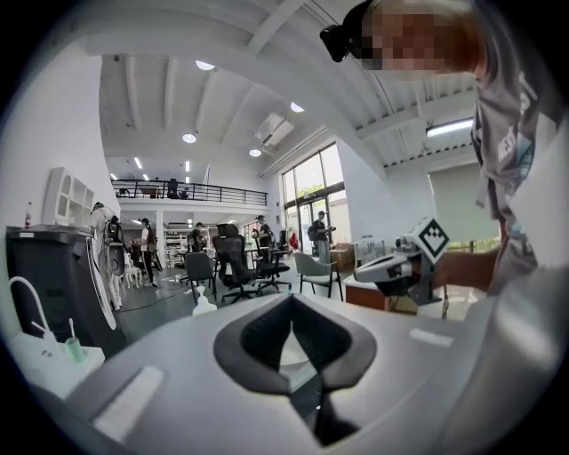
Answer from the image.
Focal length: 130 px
The z-distance from the camera to the point at (349,128) is 1.7 m.
Seen from the camera, the point at (389,248) lies at a depth of 3.1 m.
Out of the point at (187,283) and the point at (370,202), closest to the camera is the point at (187,283).
The z-distance from the camera to the point at (267,185) is 7.3 m.
The actual distance between the point at (187,283) and the point at (267,185) is close to 6.2 m.
The depth of the point at (260,161) is 7.1 m.
